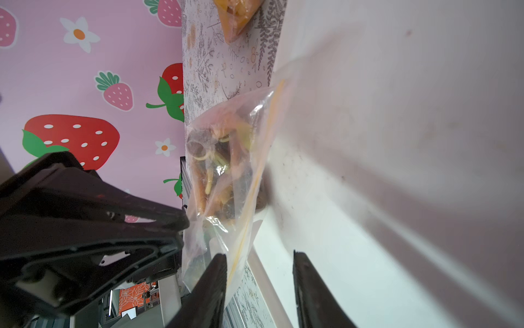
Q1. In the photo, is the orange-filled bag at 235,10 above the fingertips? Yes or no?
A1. Yes

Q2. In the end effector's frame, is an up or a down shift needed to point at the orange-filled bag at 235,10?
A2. Up

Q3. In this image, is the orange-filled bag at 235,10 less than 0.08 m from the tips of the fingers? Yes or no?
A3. No

